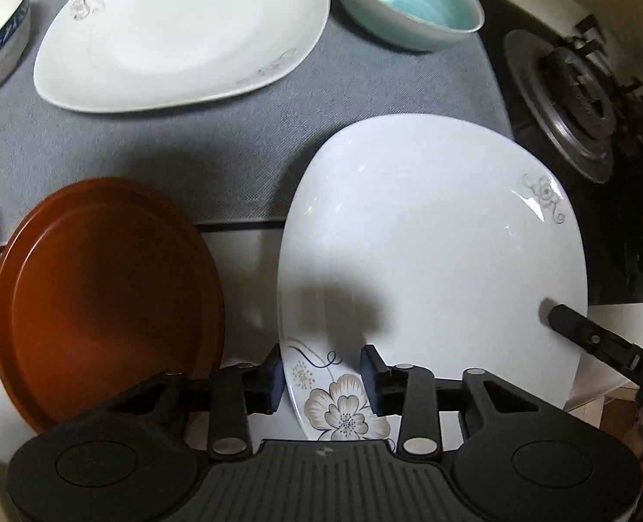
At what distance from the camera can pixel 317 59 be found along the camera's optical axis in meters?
0.18

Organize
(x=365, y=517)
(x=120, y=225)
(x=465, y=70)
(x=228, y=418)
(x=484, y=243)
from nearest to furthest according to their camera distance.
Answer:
(x=365, y=517) < (x=228, y=418) < (x=120, y=225) < (x=484, y=243) < (x=465, y=70)

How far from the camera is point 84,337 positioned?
0.12m

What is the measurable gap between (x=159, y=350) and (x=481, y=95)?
26.4 centimetres

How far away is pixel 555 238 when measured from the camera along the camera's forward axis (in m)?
0.17

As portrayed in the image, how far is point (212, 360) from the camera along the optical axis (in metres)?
0.13

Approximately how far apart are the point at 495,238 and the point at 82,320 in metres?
0.23

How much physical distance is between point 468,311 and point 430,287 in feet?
0.10

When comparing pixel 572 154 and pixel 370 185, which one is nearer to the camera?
pixel 370 185

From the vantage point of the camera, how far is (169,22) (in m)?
0.15

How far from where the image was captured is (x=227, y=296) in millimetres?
148

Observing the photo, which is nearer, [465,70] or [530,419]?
[530,419]

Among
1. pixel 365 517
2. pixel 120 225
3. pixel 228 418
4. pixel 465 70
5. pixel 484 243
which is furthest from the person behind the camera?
pixel 465 70

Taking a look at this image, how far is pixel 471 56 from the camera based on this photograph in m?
0.21

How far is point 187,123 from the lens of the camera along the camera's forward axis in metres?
0.15

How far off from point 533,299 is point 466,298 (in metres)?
0.05

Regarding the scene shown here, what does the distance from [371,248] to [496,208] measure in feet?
0.28

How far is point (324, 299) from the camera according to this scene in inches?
5.79

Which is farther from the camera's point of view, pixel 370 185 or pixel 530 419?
pixel 370 185

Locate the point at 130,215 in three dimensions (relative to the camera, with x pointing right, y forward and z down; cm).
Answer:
(-9.1, 13.7, -2.3)

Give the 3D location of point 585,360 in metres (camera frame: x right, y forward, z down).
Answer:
(0.230, 0.208, 0.084)

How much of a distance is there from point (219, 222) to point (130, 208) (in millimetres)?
45

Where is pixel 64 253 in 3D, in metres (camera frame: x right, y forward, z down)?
(-0.128, 0.126, -0.006)
